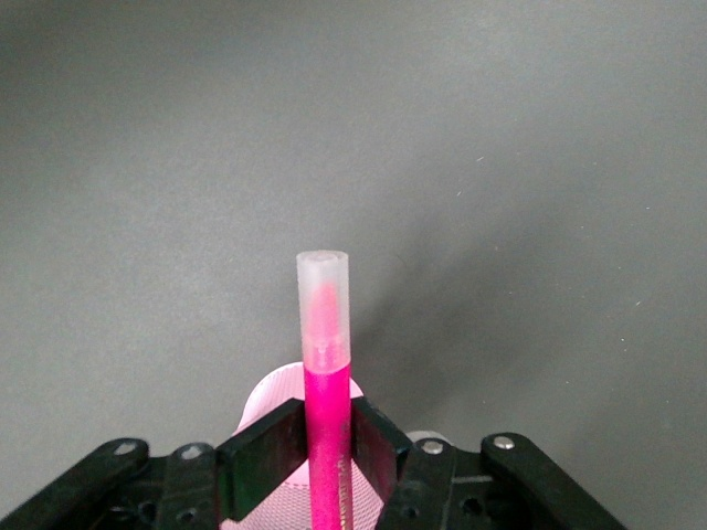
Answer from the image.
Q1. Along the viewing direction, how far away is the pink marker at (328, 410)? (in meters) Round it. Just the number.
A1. 0.13

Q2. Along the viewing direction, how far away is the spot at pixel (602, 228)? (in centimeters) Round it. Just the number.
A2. 29

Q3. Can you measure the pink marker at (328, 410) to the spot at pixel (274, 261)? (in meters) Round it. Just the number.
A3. 0.15

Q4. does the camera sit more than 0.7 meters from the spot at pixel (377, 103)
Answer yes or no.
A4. no

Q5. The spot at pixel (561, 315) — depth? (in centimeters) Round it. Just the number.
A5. 29

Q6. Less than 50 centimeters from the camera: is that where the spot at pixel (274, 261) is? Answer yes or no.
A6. yes

